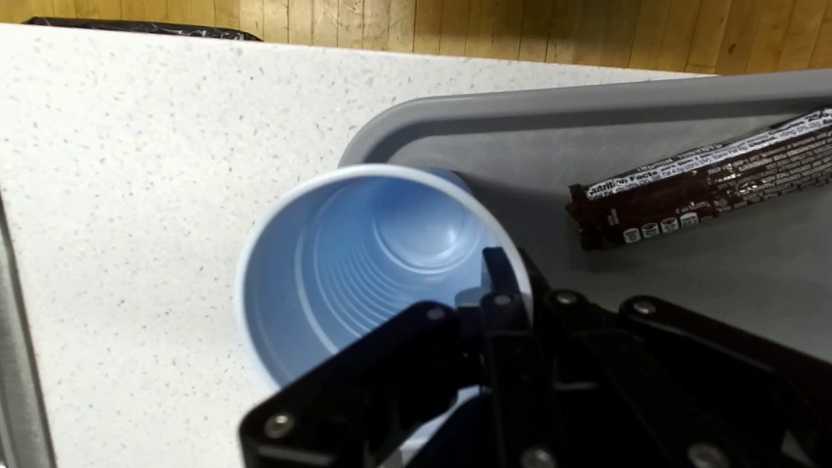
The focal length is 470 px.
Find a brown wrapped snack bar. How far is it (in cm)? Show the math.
Pixel: (701, 189)
Edges: (696, 148), (717, 216)
Apparent size = √((717 - 696)² + (216 - 148)²) = 71 px
True size ≈ 3.4 cm
Depth = focal length × true size / apparent size = 470 × 3.4 / 71 = 22.5 cm
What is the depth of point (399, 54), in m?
0.25
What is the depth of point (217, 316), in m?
0.31
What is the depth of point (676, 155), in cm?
23.9
